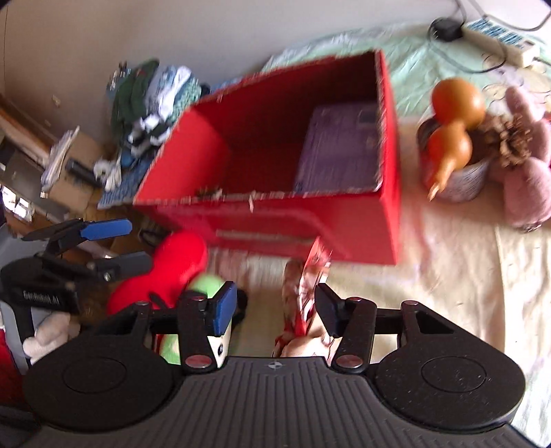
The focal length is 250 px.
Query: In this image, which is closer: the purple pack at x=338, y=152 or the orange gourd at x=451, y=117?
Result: the orange gourd
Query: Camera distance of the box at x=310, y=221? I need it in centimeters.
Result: 18.9 cm
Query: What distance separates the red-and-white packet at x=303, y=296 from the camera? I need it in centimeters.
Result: 20.6 cm
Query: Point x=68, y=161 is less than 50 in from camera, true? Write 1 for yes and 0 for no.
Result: 1
